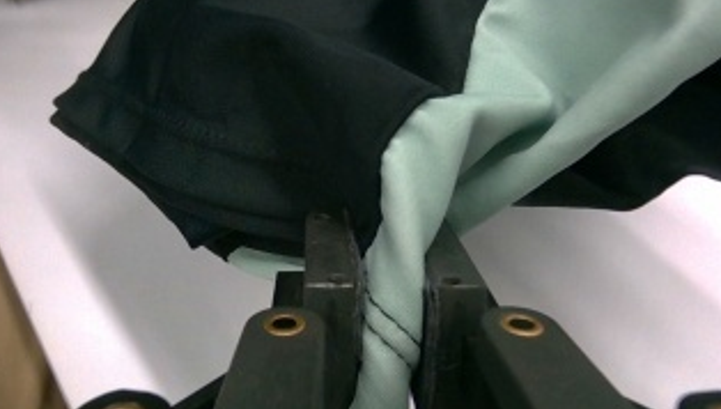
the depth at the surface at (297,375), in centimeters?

Close to 6.0 centimeters.

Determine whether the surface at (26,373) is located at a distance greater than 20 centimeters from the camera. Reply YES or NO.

YES

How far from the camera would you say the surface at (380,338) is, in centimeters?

I'd estimate 8.2 centimeters.

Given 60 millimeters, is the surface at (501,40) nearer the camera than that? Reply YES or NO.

NO

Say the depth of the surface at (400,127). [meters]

Estimated at 0.089 meters.

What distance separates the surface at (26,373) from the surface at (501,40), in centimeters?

Straight line: 30.9 centimeters.

